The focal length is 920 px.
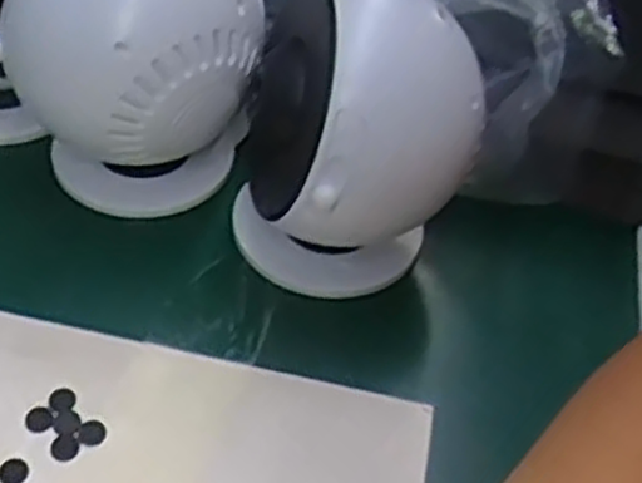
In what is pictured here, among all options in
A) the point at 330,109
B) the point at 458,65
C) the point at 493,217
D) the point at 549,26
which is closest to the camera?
the point at 330,109

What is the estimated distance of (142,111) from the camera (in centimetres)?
35.7

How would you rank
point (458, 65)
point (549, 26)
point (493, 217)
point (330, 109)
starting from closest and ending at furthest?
point (330, 109)
point (458, 65)
point (549, 26)
point (493, 217)

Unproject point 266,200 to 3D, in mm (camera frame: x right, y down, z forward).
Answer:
(-22, -17, 371)

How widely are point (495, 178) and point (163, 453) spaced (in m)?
0.197

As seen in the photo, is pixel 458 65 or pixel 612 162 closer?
pixel 458 65

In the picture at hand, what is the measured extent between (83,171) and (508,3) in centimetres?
20.9

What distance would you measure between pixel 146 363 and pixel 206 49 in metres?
0.125

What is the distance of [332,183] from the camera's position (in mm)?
328

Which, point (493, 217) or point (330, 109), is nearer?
point (330, 109)

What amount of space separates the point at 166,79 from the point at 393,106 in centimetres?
8.9

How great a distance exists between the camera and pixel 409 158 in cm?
34.2

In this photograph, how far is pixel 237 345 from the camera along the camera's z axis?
0.371 metres

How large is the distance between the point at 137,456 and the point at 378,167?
0.137 metres

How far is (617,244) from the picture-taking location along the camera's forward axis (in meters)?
0.432

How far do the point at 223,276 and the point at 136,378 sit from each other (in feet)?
0.231

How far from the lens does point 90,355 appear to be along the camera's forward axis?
359 mm

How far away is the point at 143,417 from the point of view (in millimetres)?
343

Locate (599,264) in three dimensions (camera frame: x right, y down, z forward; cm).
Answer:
(13.0, 1.0, 43.3)

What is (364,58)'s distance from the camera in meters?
0.332

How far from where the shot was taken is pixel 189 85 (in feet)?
1.181

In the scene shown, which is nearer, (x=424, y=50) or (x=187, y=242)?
(x=424, y=50)

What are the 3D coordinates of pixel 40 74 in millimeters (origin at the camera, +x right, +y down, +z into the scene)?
(-112, -67, 363)
